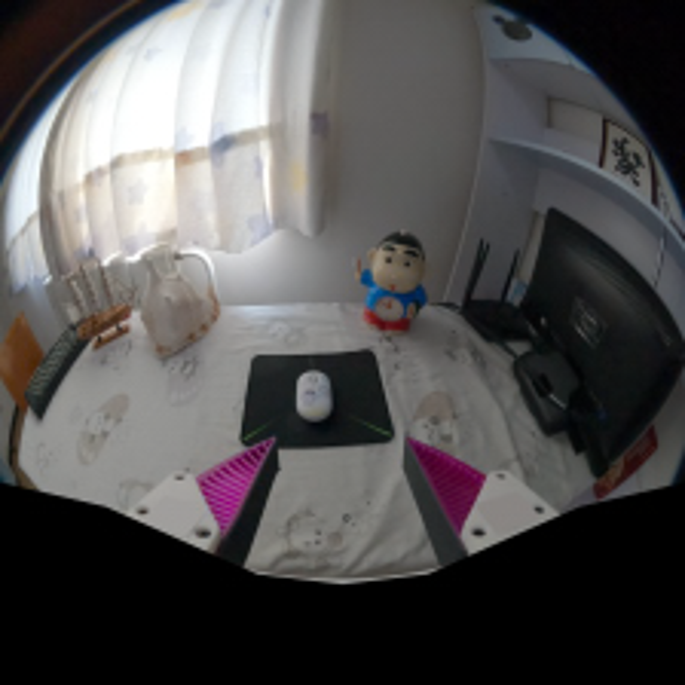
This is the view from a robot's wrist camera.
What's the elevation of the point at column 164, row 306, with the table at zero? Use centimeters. 11.4cm
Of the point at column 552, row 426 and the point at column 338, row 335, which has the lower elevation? the point at column 338, row 335
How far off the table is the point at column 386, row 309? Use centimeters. 6.3cm
